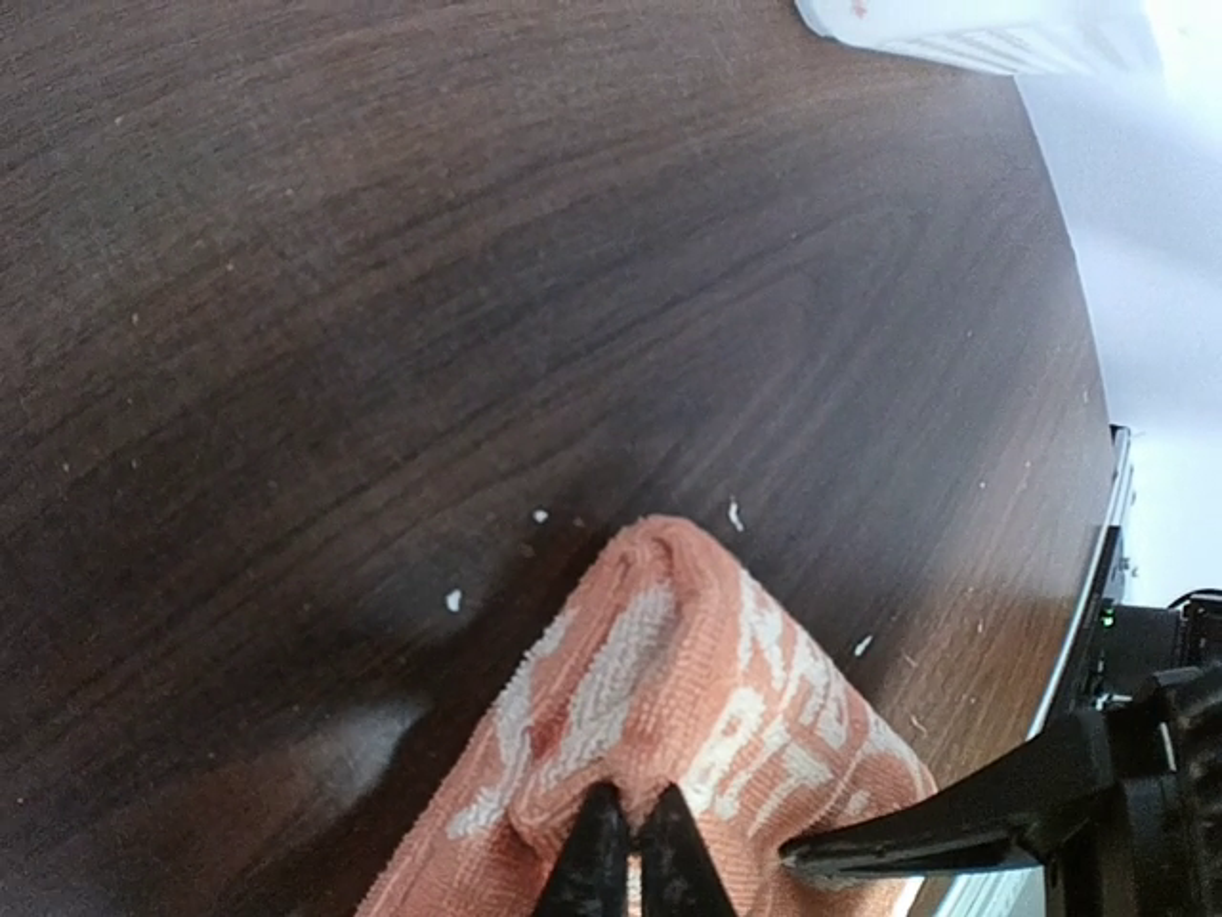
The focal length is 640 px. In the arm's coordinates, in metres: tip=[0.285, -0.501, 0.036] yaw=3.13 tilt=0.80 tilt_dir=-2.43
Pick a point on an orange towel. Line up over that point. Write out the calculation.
Orange towel: pixel (673, 677)
Where the gripper would land: (551, 764)
Error right in the image ≈ 0.002 m
Error up in the image ≈ 0.024 m
Image right, in the arm's axes = (cos(yaw), sin(yaw)) = (cos(3.13), sin(3.13)) = (-1.000, 0.012)
Image up, in the arm's axes = (-sin(yaw), cos(yaw)) = (-0.012, -1.000)
Move = error right · image right + error up · image up = 0.002 · (-1.000, 0.012) + 0.024 · (-0.012, -1.000) = (-0.002, -0.024) m
New position = tip + move = (0.285, -0.501) + (-0.002, -0.024) = (0.283, -0.525) m
Length of the move = √((-0.002)² + (-0.024)²) = 0.024 m
Lined up before moving (within 0.02 m)? 0.024 ≥ 0.02, so no
